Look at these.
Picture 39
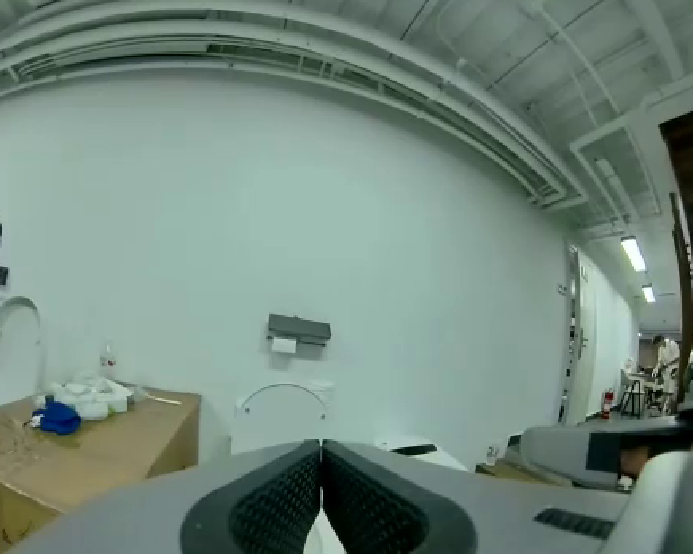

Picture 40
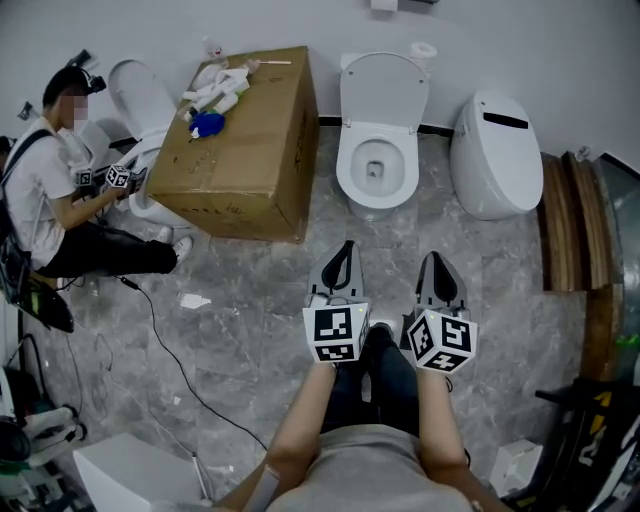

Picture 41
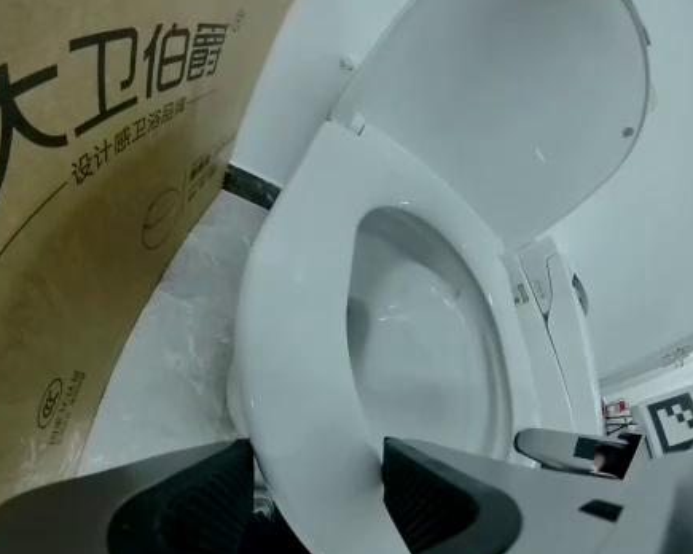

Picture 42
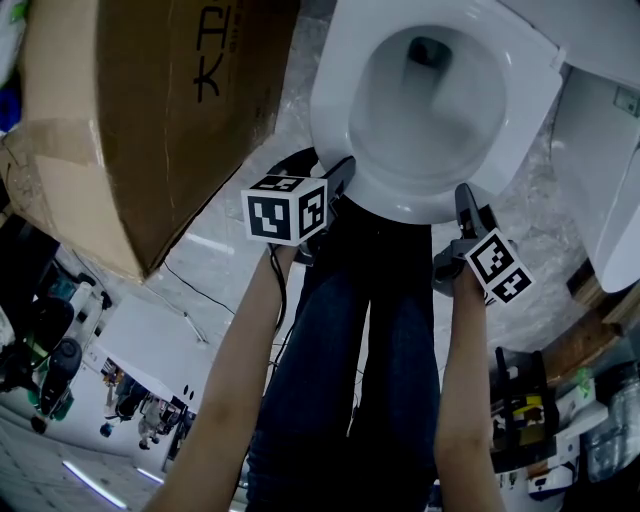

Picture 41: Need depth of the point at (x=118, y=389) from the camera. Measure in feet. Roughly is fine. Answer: approx. 1 ft
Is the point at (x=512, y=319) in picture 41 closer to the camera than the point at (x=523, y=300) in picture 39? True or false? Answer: true
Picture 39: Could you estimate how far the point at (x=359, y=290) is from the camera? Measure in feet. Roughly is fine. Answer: approx. 4 ft
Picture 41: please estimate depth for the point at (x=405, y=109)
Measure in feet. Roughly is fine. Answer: approx. 1 ft
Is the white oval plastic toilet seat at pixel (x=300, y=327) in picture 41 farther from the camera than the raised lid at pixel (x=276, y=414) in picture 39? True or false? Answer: false
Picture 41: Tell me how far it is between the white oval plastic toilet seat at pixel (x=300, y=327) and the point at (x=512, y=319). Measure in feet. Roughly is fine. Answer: approx. 1 ft
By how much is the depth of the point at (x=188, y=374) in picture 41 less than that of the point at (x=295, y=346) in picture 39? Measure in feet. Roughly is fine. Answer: 2 ft
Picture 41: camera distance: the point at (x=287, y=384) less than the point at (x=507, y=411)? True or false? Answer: true
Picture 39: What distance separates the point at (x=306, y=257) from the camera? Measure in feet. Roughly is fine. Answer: approx. 4 ft
